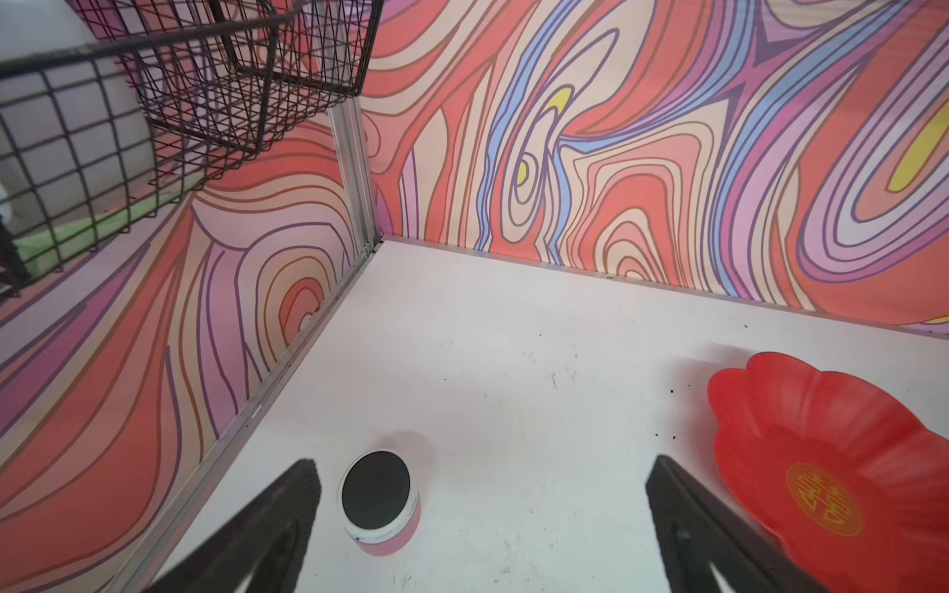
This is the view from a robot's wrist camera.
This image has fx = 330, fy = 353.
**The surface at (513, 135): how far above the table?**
178 mm.

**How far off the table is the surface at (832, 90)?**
268 mm.

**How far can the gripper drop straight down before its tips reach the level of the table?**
241 mm.

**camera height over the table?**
342 mm.

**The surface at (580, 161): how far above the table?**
155 mm.

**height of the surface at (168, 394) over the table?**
48 mm.

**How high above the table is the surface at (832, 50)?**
304 mm.

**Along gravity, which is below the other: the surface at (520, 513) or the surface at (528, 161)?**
The surface at (520, 513).

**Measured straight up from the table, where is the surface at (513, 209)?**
70 mm.

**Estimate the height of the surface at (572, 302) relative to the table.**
0 mm.

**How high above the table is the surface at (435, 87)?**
225 mm.

